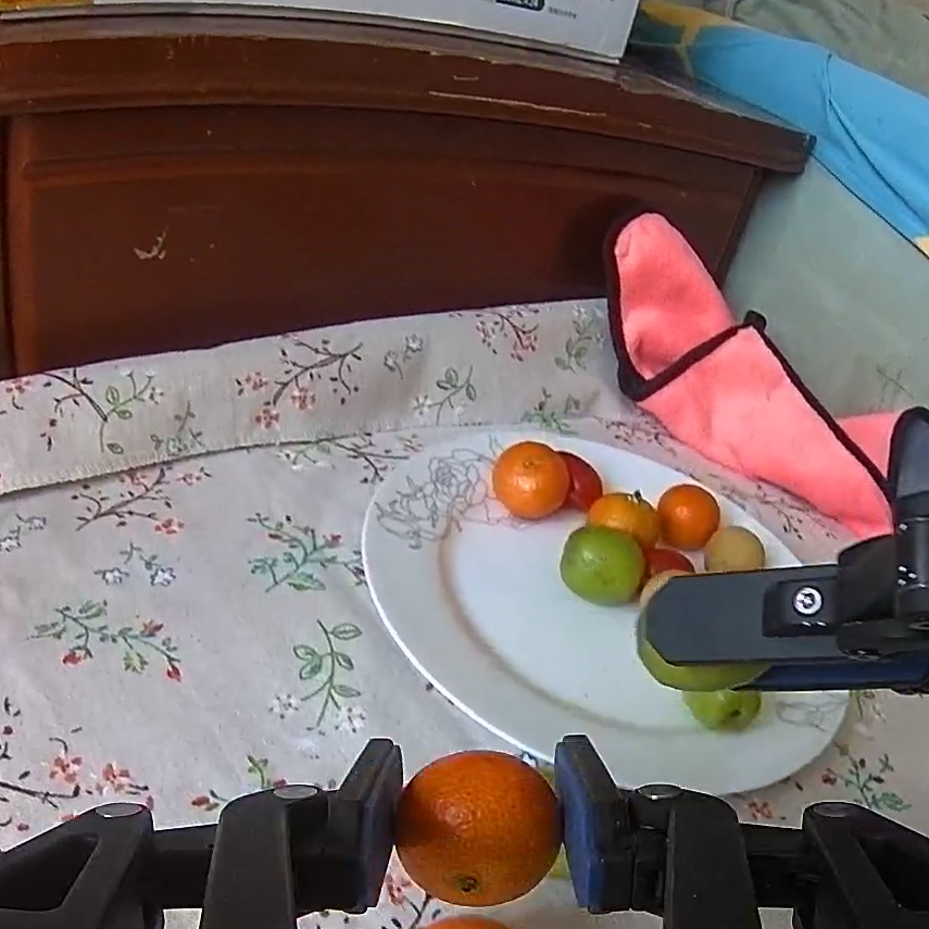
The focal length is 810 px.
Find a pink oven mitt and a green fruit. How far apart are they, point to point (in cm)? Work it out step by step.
Pink oven mitt: pixel (710, 377), depth ≈ 45.2 cm
Green fruit: pixel (601, 559), depth ≈ 30.4 cm
Difference across the image ≈ 13.7 cm
Depth difference = 45.2 − 30.4 = 14.8 cm
Distance = √(difference across the image² + depth difference²) = √(13.7² + 14.8²) = 20.2 cm
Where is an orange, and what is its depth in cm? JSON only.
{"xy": [480, 824], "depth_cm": 13.0}
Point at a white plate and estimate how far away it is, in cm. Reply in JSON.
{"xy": [468, 592], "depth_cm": 30.4}
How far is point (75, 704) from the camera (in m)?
0.229
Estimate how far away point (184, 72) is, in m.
0.247
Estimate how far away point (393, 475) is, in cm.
33.0
